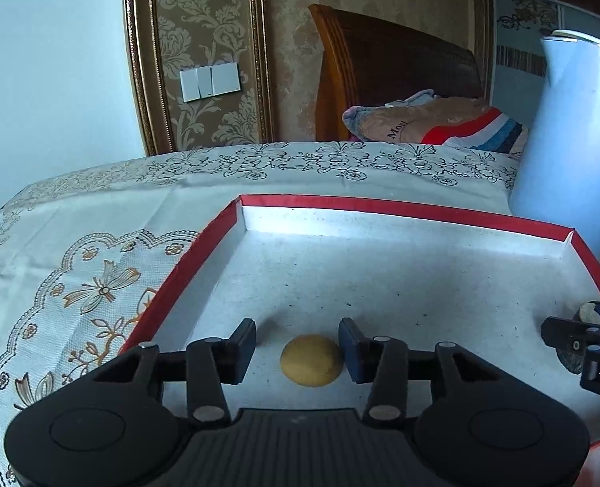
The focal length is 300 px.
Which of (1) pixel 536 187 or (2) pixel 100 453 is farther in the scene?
(1) pixel 536 187

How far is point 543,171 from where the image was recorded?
22.7 centimetres

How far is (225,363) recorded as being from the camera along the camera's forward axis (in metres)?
0.100

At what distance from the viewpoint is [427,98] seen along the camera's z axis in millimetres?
1239

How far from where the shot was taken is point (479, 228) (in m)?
0.217

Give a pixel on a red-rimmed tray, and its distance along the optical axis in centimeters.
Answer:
[401, 210], 23.7 centimeters

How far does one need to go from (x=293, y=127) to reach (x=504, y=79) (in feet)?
9.962

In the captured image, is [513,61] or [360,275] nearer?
[360,275]

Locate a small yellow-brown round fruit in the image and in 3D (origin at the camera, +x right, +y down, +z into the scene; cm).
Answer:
(311, 360), at (0.6, 5.7, 13.9)

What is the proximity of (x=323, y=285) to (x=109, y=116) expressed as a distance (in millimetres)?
740

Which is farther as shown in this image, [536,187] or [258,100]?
[258,100]

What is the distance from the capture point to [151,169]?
1.376ft

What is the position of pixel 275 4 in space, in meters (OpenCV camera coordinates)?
(-0.080, -0.796, 0.759)

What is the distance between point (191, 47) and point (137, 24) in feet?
0.562

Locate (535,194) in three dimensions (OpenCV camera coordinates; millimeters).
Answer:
(250, -55, 243)

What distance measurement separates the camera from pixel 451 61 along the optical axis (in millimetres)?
1498

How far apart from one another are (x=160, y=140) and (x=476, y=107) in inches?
61.01

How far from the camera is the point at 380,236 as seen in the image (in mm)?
241

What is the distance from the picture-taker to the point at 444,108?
1.129 meters
